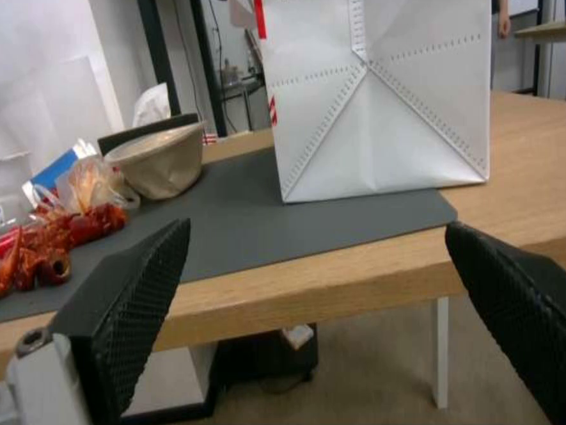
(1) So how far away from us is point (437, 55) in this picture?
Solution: 0.248 m
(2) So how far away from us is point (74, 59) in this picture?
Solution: 0.807 m
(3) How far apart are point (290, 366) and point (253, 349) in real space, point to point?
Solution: 0.174 m
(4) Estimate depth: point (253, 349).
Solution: 1.211 m
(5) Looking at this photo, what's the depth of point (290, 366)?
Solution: 1.112 m
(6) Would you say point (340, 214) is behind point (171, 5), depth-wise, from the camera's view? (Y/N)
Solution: N
